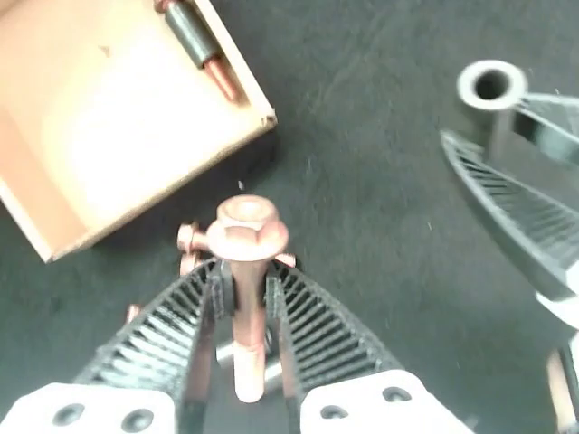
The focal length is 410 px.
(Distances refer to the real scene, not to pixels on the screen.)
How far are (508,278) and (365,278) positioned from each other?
86mm

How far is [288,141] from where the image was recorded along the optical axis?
9.75 inches

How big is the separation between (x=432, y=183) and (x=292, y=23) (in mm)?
126

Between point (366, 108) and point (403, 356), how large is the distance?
15.6cm

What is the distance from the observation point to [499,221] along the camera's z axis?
136 millimetres

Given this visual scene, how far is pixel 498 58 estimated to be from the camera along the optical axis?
23.7 cm

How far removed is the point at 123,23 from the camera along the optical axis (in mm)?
238

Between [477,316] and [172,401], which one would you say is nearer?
[172,401]

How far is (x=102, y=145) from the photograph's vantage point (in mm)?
247

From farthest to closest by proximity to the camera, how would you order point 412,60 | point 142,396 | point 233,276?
1. point 412,60
2. point 233,276
3. point 142,396

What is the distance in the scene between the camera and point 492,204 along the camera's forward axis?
0.139 m

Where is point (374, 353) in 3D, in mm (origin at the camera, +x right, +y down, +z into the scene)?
(20, 31, 89)

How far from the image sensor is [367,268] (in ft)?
0.834

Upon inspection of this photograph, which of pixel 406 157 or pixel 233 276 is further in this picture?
pixel 406 157

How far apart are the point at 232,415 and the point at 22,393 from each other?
0.138 meters

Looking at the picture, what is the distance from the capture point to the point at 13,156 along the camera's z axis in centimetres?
23.9

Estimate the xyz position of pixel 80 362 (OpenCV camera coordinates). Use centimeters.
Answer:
(-12.8, 9.7, 26.5)

